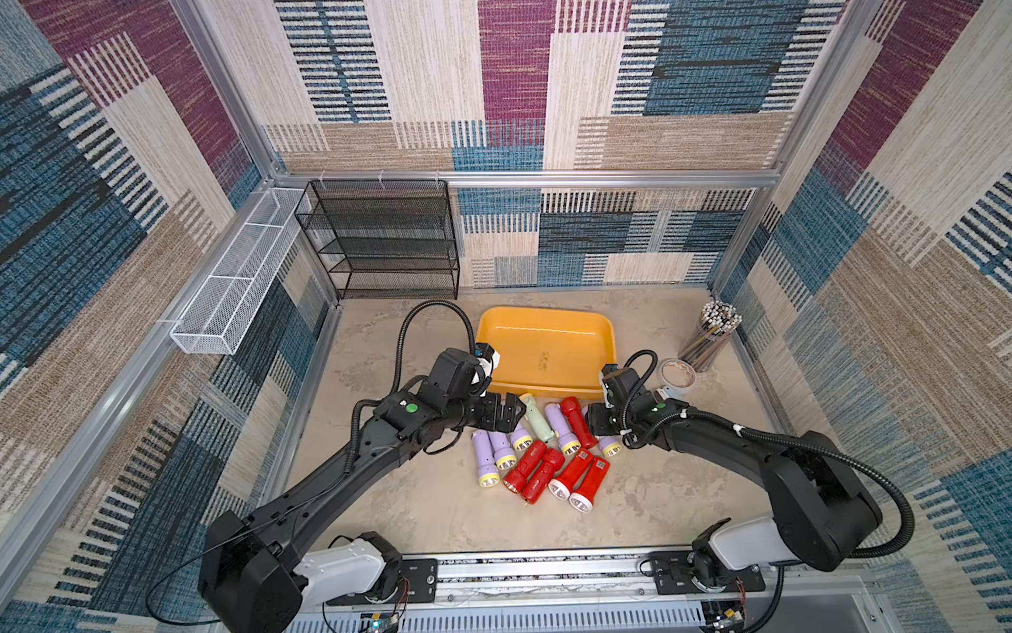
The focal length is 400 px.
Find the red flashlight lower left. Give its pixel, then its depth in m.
(515, 480), 0.831 m
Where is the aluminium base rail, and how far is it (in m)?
(657, 585), 0.738 m
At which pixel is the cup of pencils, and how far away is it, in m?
(718, 319), 0.902 m
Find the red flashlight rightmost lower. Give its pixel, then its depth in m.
(581, 499), 0.800 m
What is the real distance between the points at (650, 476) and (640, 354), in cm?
28.0
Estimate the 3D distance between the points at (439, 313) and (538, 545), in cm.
66.9
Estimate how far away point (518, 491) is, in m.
0.824
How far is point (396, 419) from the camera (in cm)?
53.5
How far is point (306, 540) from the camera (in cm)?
43.5
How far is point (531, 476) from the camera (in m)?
0.851
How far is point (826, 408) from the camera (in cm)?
84.4
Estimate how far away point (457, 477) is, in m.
0.867
